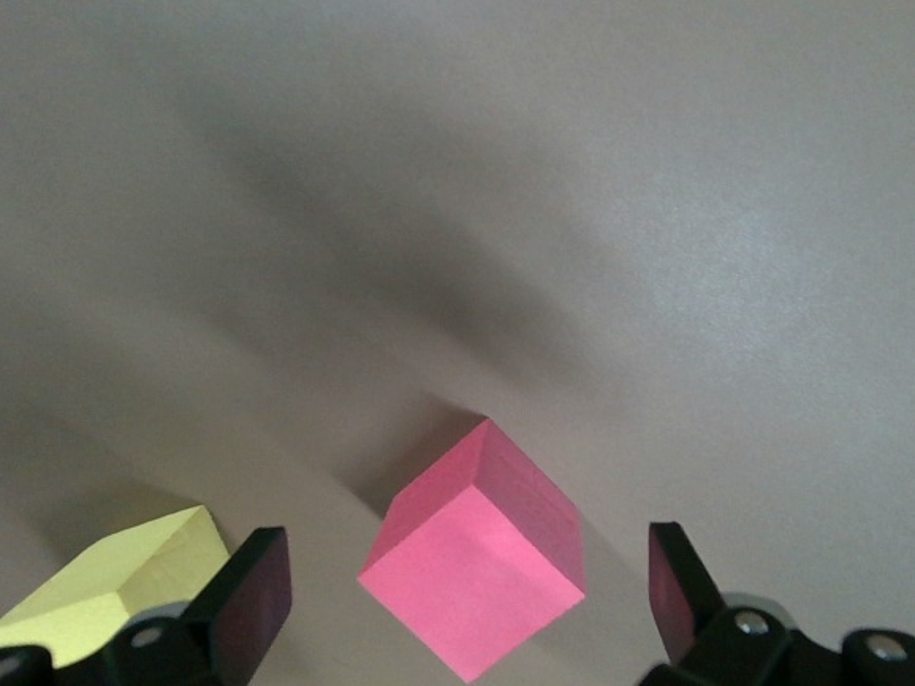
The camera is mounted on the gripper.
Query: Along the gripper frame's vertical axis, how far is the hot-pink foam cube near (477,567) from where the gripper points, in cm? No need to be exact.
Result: You'd move 4 cm down.
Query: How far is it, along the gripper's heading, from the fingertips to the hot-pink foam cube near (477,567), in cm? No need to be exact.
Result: About 5 cm along the axis.
